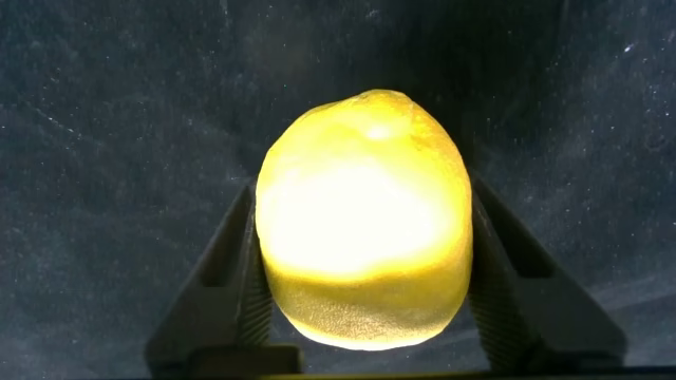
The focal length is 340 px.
What does the yellow lemon measure across?

54 mm

